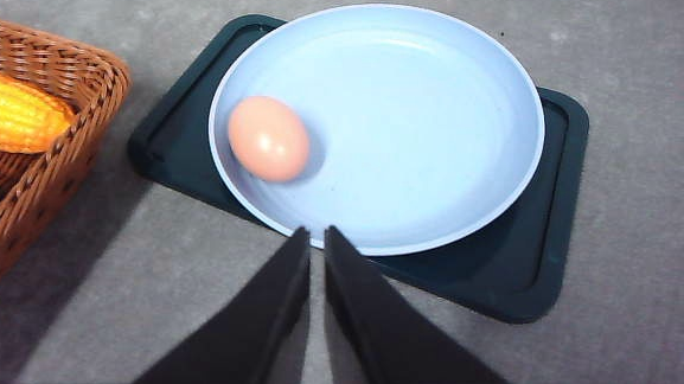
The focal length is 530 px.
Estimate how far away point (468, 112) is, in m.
0.342
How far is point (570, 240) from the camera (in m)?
0.298
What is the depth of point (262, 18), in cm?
42.3
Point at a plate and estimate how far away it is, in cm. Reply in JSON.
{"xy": [419, 109], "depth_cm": 34.9}
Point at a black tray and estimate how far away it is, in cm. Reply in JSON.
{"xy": [503, 272], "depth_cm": 28.2}
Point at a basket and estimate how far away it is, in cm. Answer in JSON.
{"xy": [34, 185], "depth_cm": 26.4}
